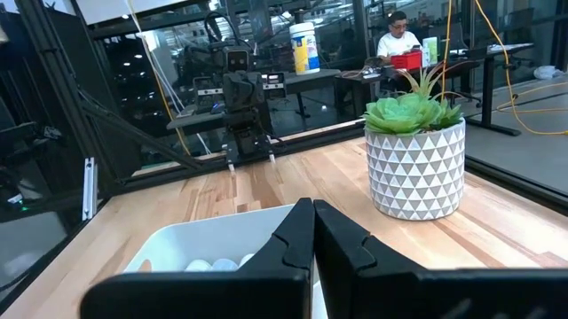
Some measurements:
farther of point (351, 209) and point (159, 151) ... Point (159, 151).
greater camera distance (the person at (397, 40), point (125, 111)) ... Point (125, 111).
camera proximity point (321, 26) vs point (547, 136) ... Point (547, 136).
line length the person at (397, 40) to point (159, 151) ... 2.96 m.
